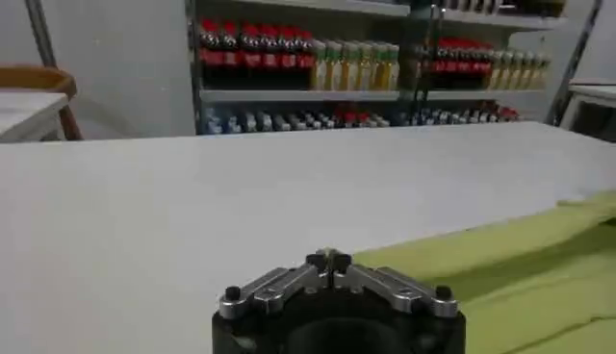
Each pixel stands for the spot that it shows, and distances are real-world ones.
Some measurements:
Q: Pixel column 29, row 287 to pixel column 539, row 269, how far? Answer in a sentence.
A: They're about 43.7 centimeters apart.
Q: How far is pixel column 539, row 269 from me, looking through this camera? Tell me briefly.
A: Close to 29.9 centimeters.
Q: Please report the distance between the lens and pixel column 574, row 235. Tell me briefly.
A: Roughly 34.7 centimeters.
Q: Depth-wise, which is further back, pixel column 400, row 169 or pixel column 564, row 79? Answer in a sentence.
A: Pixel column 564, row 79 is more distant.
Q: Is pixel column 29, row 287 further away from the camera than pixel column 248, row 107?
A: no
